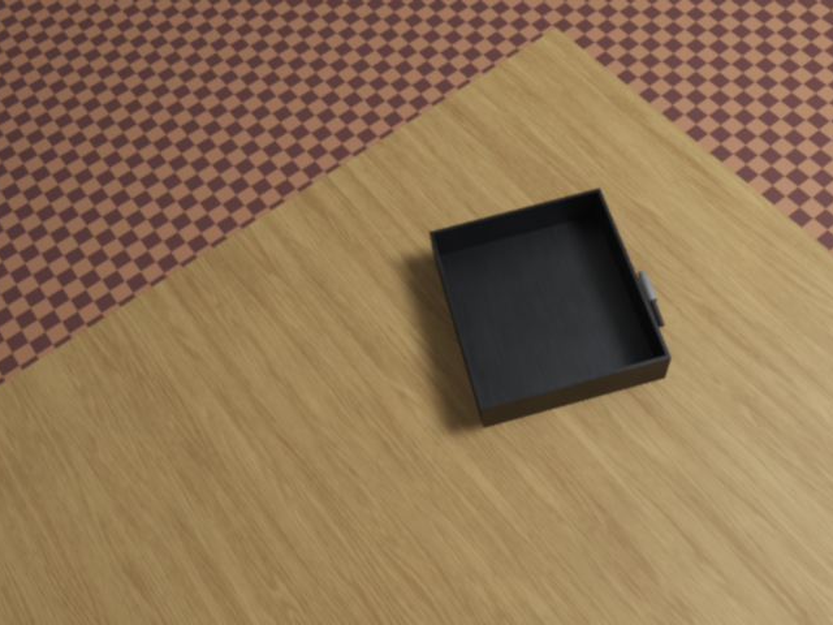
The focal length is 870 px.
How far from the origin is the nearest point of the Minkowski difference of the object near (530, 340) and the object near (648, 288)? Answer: 11 mm.
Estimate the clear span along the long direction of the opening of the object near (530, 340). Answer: 201 mm.
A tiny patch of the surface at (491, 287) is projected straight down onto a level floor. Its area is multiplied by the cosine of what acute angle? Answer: 0°.
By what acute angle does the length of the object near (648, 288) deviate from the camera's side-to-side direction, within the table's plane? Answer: 79°.
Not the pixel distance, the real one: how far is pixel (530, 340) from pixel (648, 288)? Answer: 135 mm.
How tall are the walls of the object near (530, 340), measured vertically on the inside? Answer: 44 mm.
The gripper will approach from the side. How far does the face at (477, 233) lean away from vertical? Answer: 0°.
